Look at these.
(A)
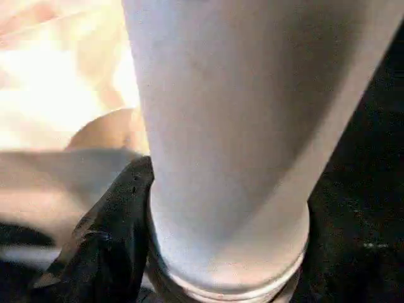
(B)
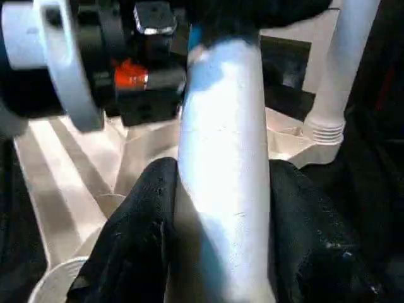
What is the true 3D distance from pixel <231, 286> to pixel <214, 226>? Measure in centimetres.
1.8
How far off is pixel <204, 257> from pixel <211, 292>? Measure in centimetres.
1.0
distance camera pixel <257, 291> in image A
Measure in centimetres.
7.8
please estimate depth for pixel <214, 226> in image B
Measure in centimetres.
7.9
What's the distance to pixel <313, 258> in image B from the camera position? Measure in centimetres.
6.3
